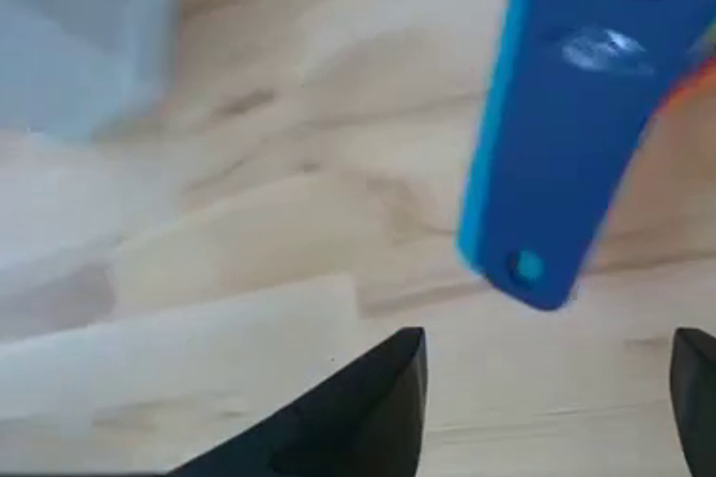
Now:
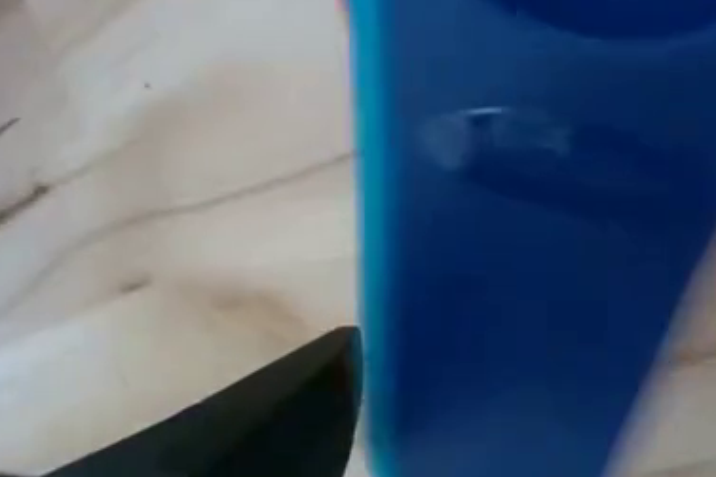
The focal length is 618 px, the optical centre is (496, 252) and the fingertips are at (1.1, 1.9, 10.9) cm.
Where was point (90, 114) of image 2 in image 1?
[311, 49]
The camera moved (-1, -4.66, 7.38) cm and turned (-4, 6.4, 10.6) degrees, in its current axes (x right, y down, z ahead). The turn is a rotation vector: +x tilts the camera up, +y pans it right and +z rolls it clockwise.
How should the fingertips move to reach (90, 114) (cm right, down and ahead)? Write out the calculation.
Match in image 1: (311, 49)
Lens distortion: small
With the camera's turn undone = (311, 49) rotated by (4, -6.4, -10.6) degrees = (186, 37)
Parallax in x = 186 - 90 = 96 px
Pixels from centre = 186 - 496 = -310 px
Depth = (focal length * move right - pixels from centre * move ahead) / parallax = (618 * (-1) - (-310) * 7.38) / 96 = (-618 - (-2287.8)) / 96 = 1669.8 / 96 = 17.4 cm
Right of the camera ≈ -11.6 cm
Down from the camera ≈ -3.9 cm
From the fingertips = (right, down, depth) - fingertips = (-11.6, -3.9, 17.4) - (1.1, 1.9, 10.9) = (-12.7, -5.8, 6.5) cm
Would the fingertips close on that exact spot? no
